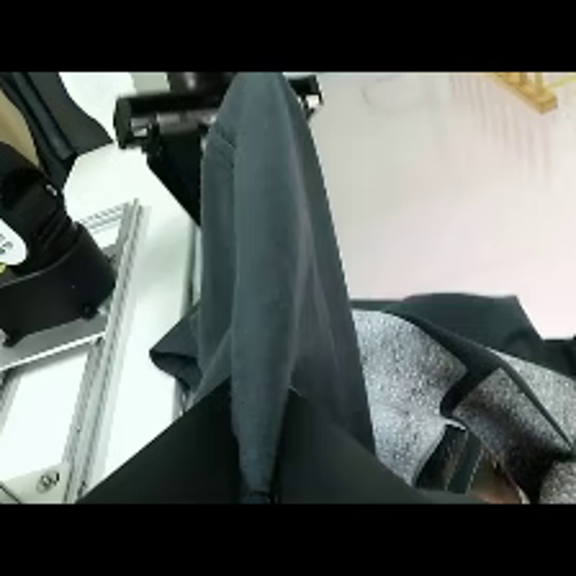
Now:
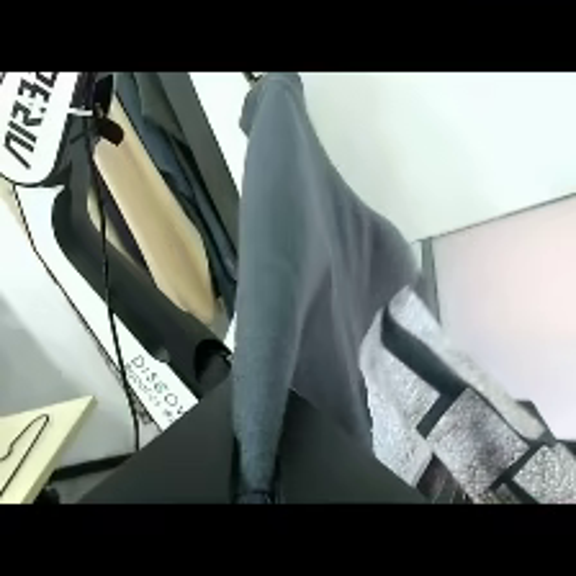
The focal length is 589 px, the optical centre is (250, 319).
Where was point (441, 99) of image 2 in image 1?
out of view
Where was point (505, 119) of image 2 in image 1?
out of view
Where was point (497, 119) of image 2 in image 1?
out of view
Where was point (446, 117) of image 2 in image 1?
out of view
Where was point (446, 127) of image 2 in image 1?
out of view
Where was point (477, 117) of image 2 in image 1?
out of view
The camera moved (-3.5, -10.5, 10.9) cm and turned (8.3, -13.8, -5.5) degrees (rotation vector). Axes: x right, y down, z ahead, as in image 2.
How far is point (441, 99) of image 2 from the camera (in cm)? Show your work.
In image 1: out of view, so can't triangulate
Estimated depth ≈ 98.3 cm
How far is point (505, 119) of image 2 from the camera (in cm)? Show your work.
In image 1: out of view, so can't triangulate
Estimated depth ≈ 95.5 cm
